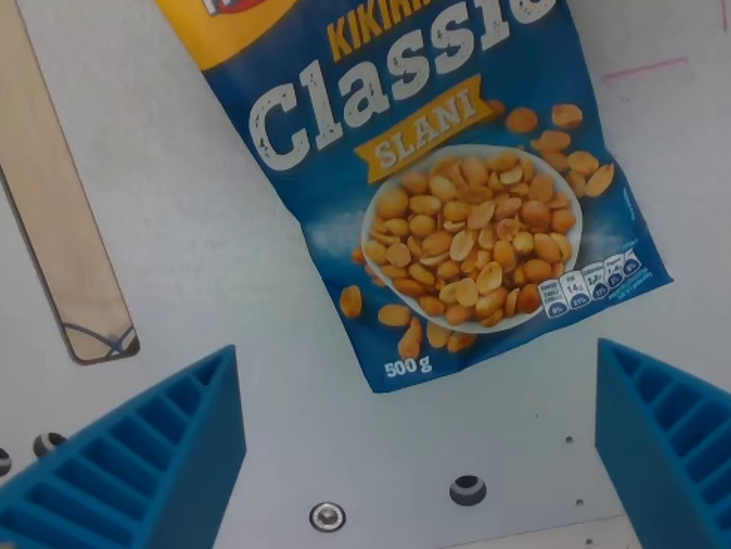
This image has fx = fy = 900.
Locate a long beige strip with one point.
(33, 156)
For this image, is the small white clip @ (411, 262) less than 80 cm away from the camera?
Not in this picture
Can you tell how far the surface at (547, 43) is from the camera (centimeters)? Number only.
31.8
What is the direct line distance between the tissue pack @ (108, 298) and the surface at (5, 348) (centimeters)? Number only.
Tissue pack not found
Distance of the surface at (579, 354) from the lens (centimeters)? Number only.
40.7
